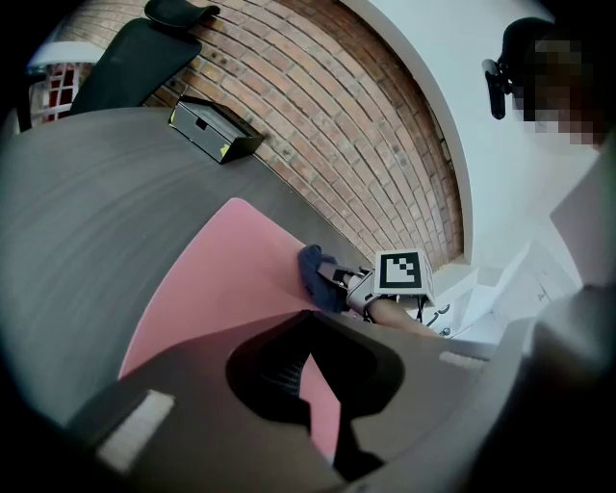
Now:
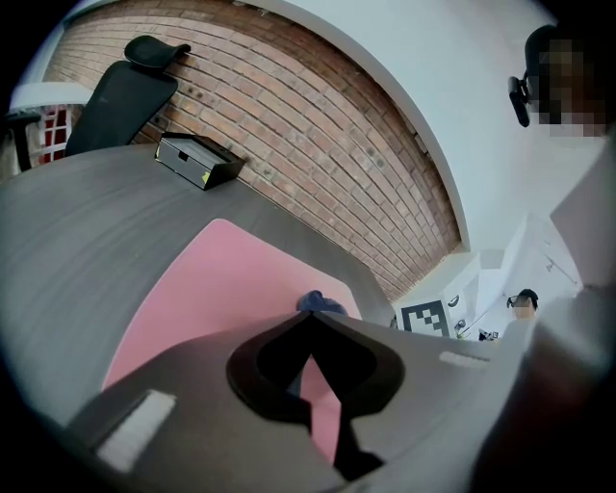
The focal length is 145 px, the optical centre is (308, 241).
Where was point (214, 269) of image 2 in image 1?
[231, 255]
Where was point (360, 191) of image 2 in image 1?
[378, 187]
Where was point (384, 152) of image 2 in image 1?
[409, 152]
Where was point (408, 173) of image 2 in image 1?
[428, 178]
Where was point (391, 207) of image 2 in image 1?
[405, 208]
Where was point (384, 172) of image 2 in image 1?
[405, 172]
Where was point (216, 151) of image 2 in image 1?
[235, 123]
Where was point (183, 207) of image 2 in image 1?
[198, 181]
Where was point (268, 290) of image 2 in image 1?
[283, 281]
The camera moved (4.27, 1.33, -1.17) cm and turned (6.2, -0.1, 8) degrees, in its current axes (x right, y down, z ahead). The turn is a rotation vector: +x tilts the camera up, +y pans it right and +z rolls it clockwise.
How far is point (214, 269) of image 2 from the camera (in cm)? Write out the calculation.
Match in image 1: (231, 255)
Lens distortion: too large to triangulate
Estimated depth ≈ 20.5 cm
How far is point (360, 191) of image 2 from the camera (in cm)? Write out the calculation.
Match in image 1: (378, 187)
Lens distortion: too large to triangulate
Estimated depth ≈ 63.9 cm
